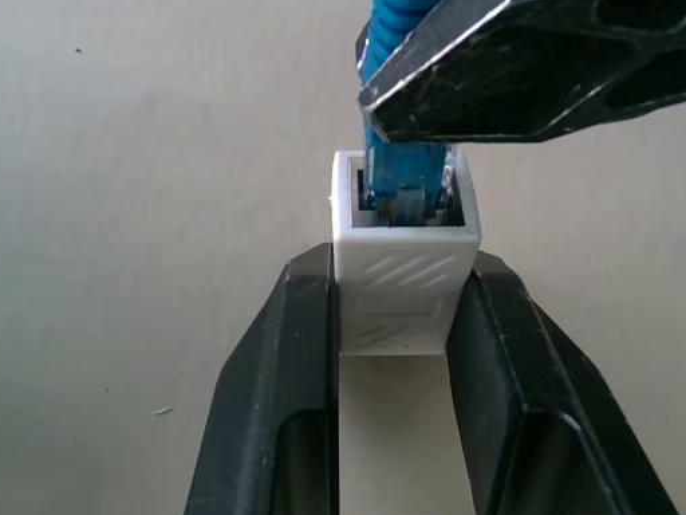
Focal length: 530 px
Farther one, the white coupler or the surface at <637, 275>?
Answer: surface at <637, 275>
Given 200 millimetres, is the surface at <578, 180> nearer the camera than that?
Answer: yes
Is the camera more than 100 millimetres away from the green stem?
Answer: not in view
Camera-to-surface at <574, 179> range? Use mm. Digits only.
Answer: 114
